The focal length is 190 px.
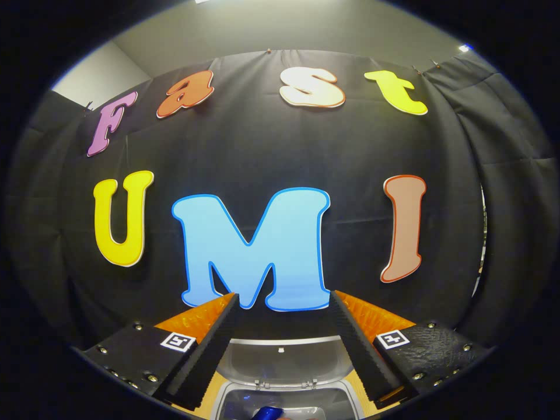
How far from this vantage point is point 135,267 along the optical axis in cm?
37.2

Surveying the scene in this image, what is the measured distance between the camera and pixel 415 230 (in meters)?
0.358

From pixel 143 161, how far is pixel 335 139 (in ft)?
1.641

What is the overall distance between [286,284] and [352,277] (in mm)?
144

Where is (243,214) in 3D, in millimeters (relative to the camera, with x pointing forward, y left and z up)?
(361, 71, -10)

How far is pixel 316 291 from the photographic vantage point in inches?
13.38

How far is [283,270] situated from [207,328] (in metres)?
0.271

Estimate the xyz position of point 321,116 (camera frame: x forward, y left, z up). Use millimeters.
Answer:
(395, -99, 259)

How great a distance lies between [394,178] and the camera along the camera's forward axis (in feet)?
1.186

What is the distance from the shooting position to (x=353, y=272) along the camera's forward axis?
355 mm

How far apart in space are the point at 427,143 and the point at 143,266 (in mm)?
872

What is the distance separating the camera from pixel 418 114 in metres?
0.389

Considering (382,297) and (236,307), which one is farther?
(382,297)

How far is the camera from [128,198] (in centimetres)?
38.3

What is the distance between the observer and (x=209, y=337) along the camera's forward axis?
7.0cm

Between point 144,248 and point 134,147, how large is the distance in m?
0.344

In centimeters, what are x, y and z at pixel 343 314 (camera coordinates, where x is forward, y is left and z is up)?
(10.2, -4.2, -7.9)

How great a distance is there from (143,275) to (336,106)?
0.714m

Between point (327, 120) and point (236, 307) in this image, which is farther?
point (327, 120)

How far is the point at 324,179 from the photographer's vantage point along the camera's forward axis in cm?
36.8
